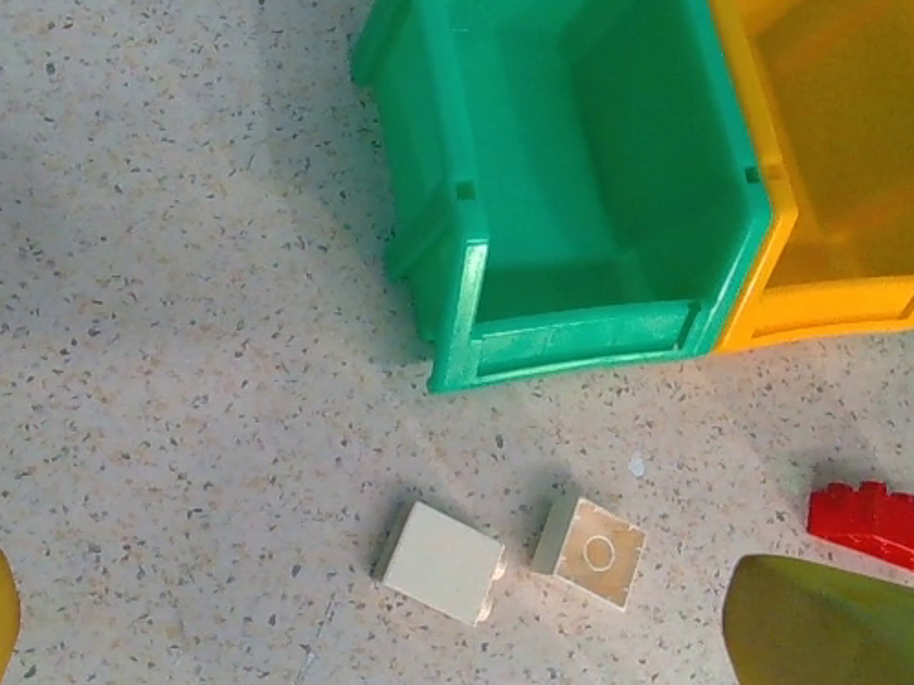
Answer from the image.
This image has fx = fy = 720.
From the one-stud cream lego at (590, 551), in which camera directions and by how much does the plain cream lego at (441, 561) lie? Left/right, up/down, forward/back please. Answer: 2.2 inches left / 0.0 inches down / 0.4 inches back
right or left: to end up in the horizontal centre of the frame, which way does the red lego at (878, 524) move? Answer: left
